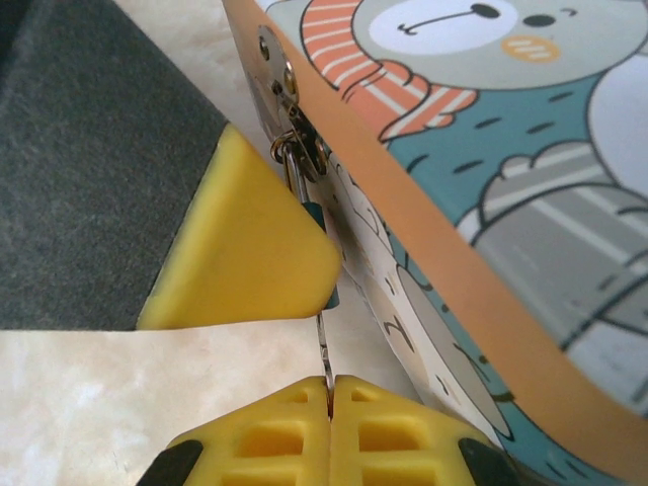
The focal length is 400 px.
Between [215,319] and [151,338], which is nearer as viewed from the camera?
[215,319]

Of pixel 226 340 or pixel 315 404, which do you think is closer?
pixel 315 404

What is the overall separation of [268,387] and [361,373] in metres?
0.032

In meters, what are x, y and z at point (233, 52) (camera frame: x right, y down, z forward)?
(-0.059, -0.128, 0.259)

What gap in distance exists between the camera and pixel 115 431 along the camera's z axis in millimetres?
138

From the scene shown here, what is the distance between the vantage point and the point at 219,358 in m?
0.142

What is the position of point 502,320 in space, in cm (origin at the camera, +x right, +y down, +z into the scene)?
(1.9, 0.8, 4.3)

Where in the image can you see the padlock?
[318, 217]

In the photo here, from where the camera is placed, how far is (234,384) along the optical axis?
13.5 cm

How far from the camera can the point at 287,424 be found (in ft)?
0.231

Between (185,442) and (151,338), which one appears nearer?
(185,442)

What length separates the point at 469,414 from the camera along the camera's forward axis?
0.070 m

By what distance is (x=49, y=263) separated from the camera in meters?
0.056

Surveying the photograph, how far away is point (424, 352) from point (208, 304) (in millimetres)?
43

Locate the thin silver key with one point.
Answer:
(323, 349)

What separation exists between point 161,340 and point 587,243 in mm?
149

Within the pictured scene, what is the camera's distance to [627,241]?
0.125ft

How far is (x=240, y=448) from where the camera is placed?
66 mm
